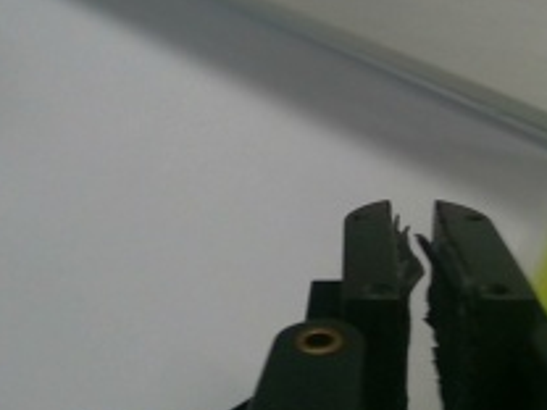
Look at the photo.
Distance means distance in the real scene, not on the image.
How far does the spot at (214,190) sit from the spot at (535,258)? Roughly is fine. roughly 13 cm
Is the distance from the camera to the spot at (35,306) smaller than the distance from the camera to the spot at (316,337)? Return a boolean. false
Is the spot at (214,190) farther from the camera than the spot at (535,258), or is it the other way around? the spot at (214,190)
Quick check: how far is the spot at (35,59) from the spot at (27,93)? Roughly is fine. roughly 3 cm
